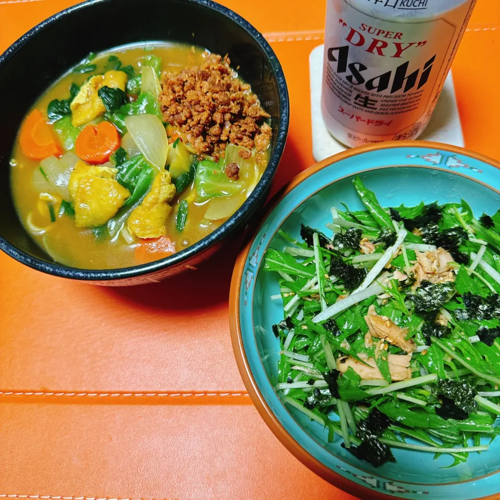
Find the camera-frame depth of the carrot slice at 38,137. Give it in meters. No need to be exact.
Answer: 0.36 meters
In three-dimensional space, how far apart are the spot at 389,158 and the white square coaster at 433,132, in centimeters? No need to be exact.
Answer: 6 centimeters
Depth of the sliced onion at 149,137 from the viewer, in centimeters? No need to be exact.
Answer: 35 centimeters
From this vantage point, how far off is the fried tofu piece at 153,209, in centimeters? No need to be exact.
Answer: 33 centimeters
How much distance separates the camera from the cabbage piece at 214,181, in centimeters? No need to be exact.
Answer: 34 centimeters
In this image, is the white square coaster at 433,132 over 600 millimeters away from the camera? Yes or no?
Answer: no
